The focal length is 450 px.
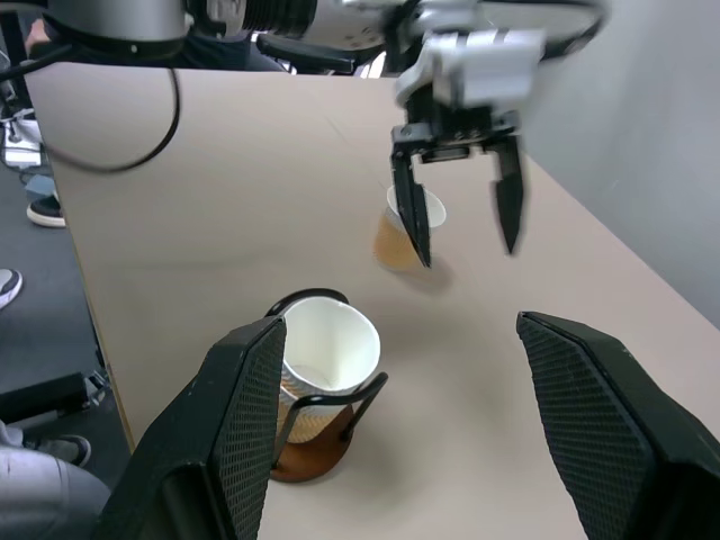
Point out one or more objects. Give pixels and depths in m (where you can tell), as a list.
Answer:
- loose cup (395, 239)
- holder (303, 458): 0.333 m

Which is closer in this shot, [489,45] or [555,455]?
[555,455]

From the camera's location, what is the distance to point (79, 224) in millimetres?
423

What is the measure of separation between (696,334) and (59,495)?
84.3 centimetres

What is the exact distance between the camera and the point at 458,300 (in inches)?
20.45

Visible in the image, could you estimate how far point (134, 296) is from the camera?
0.393 metres

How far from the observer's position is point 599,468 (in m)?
0.071

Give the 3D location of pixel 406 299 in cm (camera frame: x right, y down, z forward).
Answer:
(5.8, 3.2, 49.4)

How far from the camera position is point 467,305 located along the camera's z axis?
519 mm

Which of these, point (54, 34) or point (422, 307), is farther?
point (422, 307)

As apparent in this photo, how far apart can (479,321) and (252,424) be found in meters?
0.462

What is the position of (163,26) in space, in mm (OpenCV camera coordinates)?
(-113, -144, 258)

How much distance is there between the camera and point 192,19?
0.279m

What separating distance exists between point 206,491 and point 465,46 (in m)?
0.207

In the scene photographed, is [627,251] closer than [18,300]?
Yes

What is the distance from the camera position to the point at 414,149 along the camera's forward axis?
285 mm

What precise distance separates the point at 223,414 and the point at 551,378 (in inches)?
2.49

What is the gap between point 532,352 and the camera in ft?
0.325
